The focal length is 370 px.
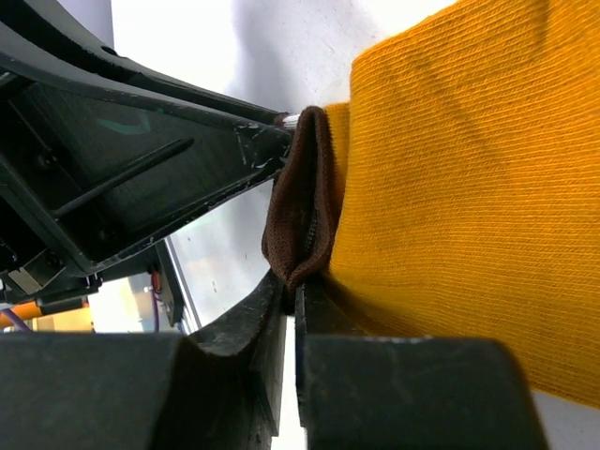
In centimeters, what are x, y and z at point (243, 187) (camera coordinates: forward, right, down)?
(12.4, -2.2, -1.2)

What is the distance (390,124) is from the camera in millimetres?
92

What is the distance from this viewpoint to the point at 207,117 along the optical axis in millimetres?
115

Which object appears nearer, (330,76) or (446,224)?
(446,224)

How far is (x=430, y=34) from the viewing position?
82mm

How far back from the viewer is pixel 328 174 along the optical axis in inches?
4.52

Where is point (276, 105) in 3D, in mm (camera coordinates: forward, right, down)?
(154, -13, -49)

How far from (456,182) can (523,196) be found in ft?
0.05

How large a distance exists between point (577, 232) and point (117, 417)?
0.07m

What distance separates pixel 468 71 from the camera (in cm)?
7.7

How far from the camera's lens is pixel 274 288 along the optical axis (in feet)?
0.36

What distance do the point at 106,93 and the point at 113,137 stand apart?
0.01m

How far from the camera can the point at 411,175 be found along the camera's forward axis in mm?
90

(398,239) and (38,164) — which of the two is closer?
(398,239)

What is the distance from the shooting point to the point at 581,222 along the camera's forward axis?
6.5cm

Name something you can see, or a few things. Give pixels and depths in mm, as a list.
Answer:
- dark-brown cuff (298, 206): 123 mm
- sock (451, 187): 84 mm

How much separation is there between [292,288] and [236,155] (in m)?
0.05

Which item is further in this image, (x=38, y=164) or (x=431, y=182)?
(x=38, y=164)
